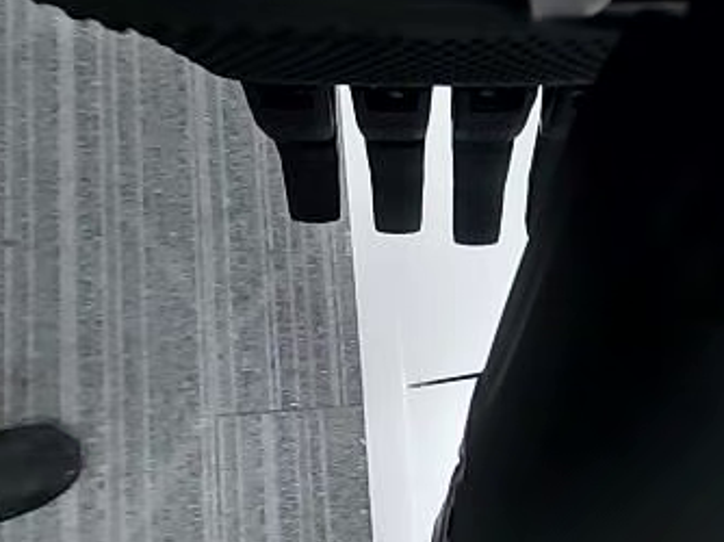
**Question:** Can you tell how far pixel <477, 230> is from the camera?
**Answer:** 170 mm

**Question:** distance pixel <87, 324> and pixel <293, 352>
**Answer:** 192 mm

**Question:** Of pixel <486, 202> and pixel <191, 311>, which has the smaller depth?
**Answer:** pixel <486, 202>

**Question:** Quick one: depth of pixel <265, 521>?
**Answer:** 643 mm

